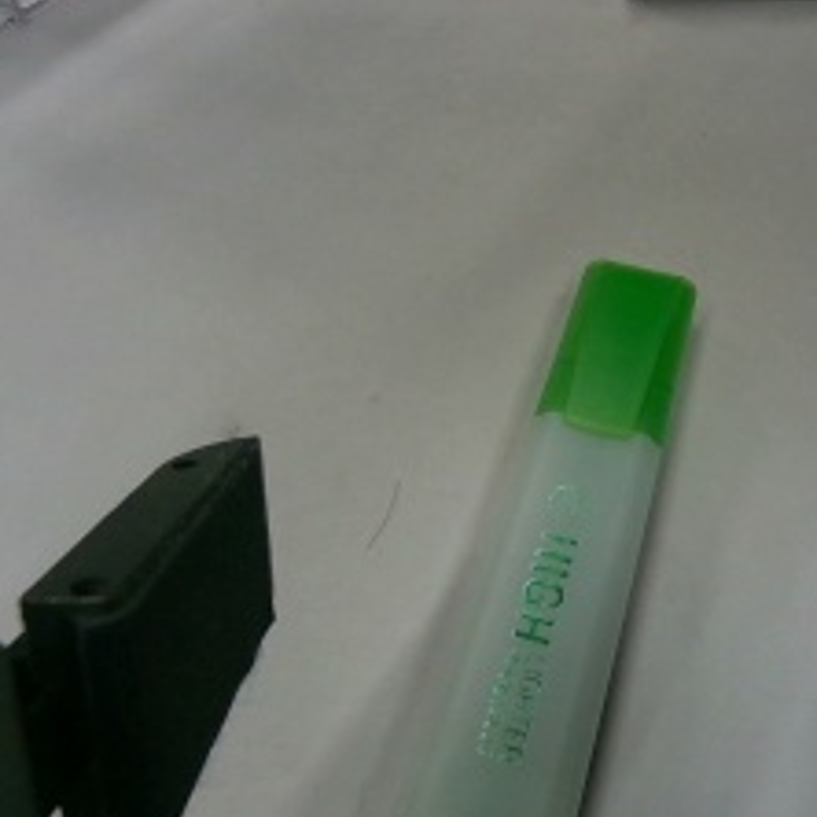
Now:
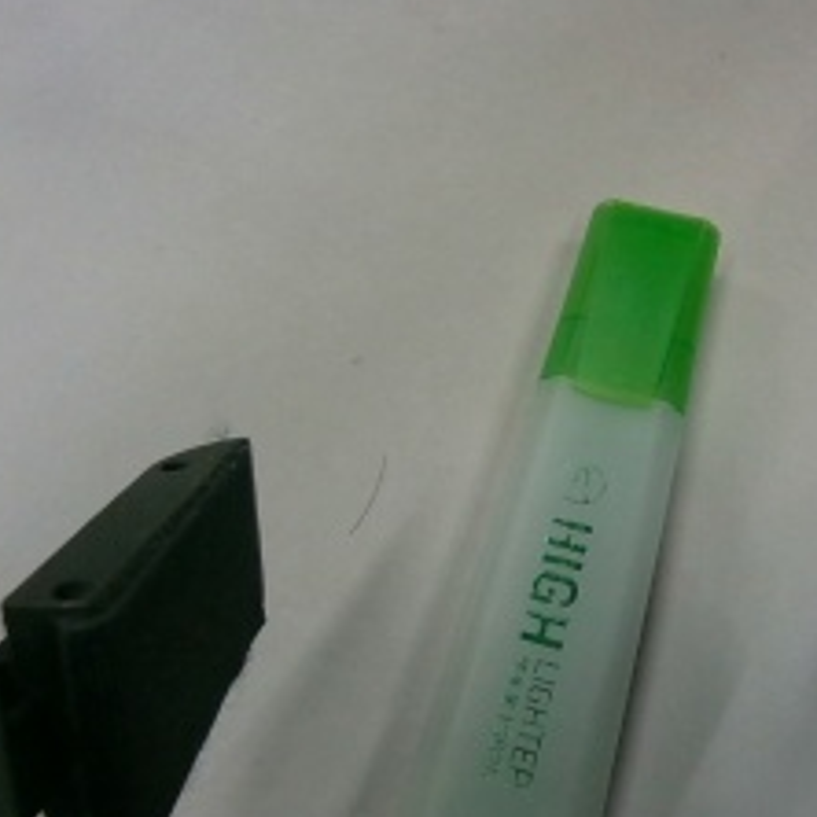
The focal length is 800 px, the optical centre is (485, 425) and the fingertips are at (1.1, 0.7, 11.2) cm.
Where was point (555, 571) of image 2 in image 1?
[544, 579]
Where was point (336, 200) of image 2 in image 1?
[360, 257]
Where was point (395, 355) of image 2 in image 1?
[408, 393]
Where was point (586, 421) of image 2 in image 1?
[575, 450]
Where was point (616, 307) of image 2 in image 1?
[603, 351]
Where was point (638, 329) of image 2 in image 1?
[622, 371]
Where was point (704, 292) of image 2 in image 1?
[682, 339]
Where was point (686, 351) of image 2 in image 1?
[664, 391]
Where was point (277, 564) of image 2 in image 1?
[296, 573]
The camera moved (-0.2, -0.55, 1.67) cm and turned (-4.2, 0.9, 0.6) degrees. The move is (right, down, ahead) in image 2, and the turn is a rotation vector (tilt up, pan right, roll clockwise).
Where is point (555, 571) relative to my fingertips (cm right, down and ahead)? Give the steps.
In image 1: (544, 579)
Lens distortion: small
With the camera's turn undone = (544, 579) rotated by (4.2, -0.9, -0.6) degrees = (532, 518)
Disparity in y = 518 - 571 = -53 px
Pixels from centre = 518 - 425 = 93 px
Depth = (focal length * move down - pixels from centre * move ahead) / disparity = (800 * (-0.55) - 93 * 1.67) / (-53) = (-440 - 155.31) / (-53) = -595.31 / (-53) = 11.2 cm
Right of the camera = (x - centre x) * depth / focal length = (555 - 485) * 11.2 / 800 = 1.0 cm
Down from the camera = (y - centre y) * depth / focal length = (571 - 425) * 11.2 / 800 = 2.0 cm
Offset = (right, down, depth) - fingertips = (1.0, 2.0, 11.2) - (1.1, 0.7, 11.2) = (-0.1, 1.3, 0.0) cm
Would the fingertips close on that exact spot? maybe
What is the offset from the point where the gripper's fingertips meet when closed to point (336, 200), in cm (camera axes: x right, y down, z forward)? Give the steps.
In image 1: (360, 257)
Lens distortion: small
With the camera's turn undone = (360, 257) rotated by (4.2, -0.9, -0.6) degrees = (343, 196)
Disparity in x = 343 - 336 = 7 px, too small to triangulate
Estimated depth: about 16.0 cm
Right of the camera = (x - centre x) * depth / focal length = (336 - 485) * 16.0 / 800 = -3.0 cm
Down from the camera = (y - centre y) * depth / focal length = (200 - 425) * 16.0 / 800 = -4.5 cm
Offset = (right, down, depth) - fingertips = (-3.0, -4.5, 16.0) - (1.1, 0.7, 11.2) = (-4.1, -5.2, 4.8) cm
Would the fingertips close on that exact spot? no
